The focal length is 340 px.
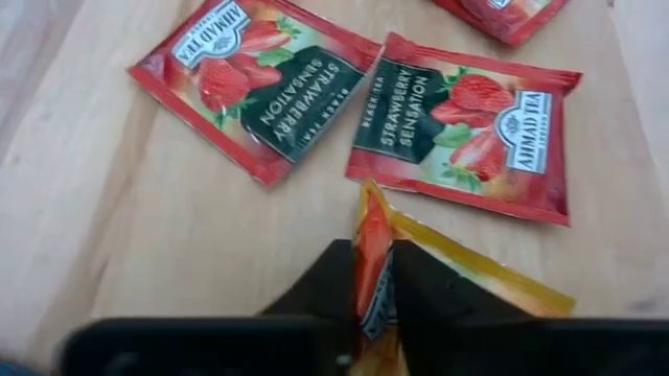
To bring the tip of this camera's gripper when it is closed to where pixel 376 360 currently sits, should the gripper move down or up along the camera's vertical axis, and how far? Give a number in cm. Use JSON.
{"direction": "down", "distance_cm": 2.4}

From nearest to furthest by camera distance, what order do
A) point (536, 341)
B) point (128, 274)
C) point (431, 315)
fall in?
point (536, 341) < point (431, 315) < point (128, 274)

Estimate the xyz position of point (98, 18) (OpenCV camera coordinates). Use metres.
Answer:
(-0.079, -0.057, 0.111)

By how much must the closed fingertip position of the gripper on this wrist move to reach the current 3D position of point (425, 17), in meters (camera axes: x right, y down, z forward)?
(0.021, -0.080, 0.010)

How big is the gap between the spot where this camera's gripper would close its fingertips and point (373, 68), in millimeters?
59

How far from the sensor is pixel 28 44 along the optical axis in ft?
0.35

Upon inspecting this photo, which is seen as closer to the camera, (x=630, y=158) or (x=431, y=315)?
(x=431, y=315)

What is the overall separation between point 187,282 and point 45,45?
0.09 meters

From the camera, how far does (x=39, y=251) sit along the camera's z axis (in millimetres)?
88

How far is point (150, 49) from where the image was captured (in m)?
0.11

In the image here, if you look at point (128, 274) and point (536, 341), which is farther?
point (128, 274)

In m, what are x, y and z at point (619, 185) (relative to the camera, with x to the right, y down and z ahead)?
(0.086, -0.001, 0.102)

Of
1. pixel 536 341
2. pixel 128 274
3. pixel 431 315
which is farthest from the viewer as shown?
pixel 128 274

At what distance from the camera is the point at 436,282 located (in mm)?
72

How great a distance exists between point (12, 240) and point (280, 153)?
0.243ft

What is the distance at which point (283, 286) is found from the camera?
89 mm

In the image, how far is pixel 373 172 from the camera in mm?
99

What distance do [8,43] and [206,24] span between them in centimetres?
6.1

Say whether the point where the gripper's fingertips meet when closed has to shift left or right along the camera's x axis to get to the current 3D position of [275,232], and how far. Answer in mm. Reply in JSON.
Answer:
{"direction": "left", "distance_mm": 27}

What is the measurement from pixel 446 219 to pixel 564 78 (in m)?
0.06

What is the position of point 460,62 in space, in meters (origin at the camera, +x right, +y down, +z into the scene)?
(0.041, -0.042, 0.110)

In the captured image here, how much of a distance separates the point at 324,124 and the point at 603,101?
0.09 m

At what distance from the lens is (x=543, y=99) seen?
104 mm

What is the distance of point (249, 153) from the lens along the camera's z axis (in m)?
0.10

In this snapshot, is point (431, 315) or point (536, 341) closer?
point (536, 341)

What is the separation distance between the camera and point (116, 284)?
87mm

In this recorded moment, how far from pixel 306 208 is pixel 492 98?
0.07 metres
